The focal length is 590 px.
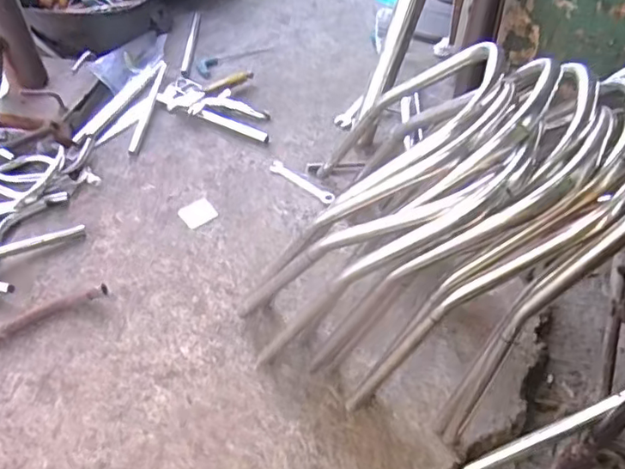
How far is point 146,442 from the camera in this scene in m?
0.832

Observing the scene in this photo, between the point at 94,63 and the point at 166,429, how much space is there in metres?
0.935

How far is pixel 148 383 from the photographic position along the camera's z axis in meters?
0.897

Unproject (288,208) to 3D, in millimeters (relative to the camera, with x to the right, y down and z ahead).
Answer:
(-47, -50, 1136)

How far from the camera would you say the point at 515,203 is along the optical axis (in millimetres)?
590

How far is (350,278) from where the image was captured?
70.6cm

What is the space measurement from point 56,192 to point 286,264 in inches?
23.76

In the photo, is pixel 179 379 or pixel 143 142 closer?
pixel 179 379

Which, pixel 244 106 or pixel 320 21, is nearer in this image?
pixel 244 106

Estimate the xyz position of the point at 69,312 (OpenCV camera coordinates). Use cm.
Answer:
(-41.1, 13.1, 99.2)

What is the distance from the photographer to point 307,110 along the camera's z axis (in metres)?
1.330

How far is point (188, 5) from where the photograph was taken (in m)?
1.781

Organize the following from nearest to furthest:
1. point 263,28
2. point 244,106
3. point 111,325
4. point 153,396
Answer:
point 153,396 → point 111,325 → point 244,106 → point 263,28

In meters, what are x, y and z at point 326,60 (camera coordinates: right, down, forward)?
(0.035, -0.438, 1.497)

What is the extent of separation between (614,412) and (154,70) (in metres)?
1.232

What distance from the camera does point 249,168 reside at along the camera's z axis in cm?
122.1

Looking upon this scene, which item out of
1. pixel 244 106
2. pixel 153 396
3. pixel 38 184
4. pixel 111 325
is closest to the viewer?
pixel 153 396

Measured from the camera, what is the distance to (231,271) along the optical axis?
104.2 centimetres

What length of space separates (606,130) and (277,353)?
0.549 meters

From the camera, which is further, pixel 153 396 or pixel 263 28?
pixel 263 28

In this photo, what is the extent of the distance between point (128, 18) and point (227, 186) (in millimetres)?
650

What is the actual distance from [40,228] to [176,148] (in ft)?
1.061

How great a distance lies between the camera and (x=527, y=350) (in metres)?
0.898
